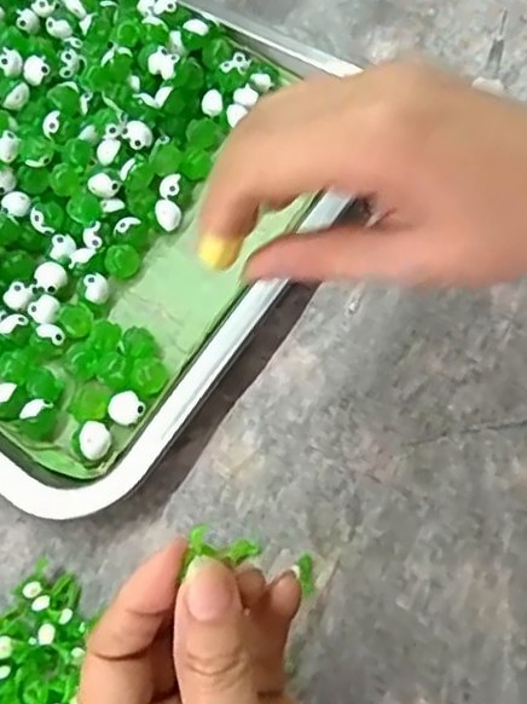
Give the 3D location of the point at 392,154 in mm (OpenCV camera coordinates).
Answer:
(34, -52, 193)

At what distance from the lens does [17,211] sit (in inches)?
13.78

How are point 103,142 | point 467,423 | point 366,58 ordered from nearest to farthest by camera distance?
point 467,423, point 103,142, point 366,58

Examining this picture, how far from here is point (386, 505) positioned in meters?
0.31

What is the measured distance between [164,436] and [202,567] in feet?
0.35

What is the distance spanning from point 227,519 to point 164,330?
0.09 m

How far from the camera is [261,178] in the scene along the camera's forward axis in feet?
0.66

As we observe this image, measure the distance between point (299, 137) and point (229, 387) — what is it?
152 mm

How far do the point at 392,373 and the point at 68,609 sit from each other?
0.16 meters

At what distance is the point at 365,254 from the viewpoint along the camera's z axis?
0.22 metres

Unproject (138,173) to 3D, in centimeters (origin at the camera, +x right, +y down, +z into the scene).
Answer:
(-6.0, -8.6, 35.3)

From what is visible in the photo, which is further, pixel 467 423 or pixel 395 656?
pixel 467 423

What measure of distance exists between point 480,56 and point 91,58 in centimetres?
21.1

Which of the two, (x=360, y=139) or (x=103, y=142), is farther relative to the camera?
(x=103, y=142)

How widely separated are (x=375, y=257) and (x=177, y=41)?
225mm

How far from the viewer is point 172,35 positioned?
1.234ft

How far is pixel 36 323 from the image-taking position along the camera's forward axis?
13.14 inches

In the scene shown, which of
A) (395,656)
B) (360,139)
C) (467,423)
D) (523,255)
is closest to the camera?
(360,139)

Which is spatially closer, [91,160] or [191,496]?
[191,496]

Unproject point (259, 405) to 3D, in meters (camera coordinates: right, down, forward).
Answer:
(-0.002, 0.022, 0.325)

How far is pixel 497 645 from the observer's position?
28.6 centimetres

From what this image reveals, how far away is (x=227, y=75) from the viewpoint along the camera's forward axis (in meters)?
0.37

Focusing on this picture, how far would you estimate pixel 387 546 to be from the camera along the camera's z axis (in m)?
0.30
